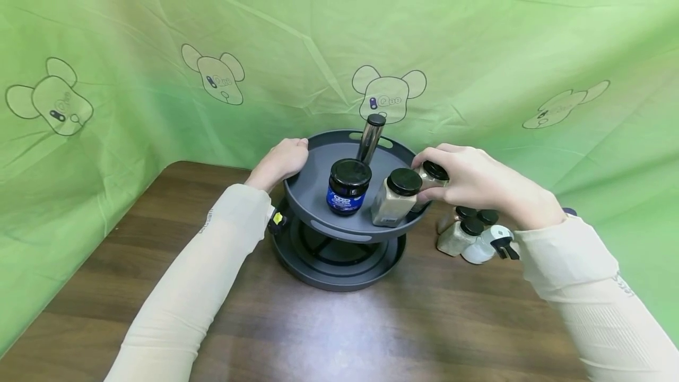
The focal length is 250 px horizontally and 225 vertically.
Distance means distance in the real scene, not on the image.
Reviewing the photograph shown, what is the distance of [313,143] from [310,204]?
0.153m

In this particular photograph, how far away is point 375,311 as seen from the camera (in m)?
0.471

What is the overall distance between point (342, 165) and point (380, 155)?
0.164 m

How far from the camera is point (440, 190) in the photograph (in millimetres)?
324

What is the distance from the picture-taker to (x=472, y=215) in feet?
1.743

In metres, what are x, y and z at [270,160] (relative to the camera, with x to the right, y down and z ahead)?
(-0.091, -0.046, 0.353)

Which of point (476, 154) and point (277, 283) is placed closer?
point (476, 154)

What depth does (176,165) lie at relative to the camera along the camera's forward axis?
66.3 cm

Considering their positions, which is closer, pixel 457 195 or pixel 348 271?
pixel 457 195

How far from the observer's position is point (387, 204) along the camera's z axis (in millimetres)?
333

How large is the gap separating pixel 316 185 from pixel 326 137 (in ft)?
0.412

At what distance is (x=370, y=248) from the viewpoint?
22.01 inches

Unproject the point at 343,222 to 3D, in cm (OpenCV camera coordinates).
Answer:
(1.4, 5.6, 37.9)

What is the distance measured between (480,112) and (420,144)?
0.378ft

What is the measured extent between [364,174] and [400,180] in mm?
51

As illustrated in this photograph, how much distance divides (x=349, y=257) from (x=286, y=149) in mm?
294

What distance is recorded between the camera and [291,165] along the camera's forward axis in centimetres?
36.4

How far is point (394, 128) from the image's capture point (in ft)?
1.595

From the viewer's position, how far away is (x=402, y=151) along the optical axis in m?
0.486

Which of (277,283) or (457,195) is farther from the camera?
(277,283)

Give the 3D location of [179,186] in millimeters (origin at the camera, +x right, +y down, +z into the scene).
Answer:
(-380, -8, 603)
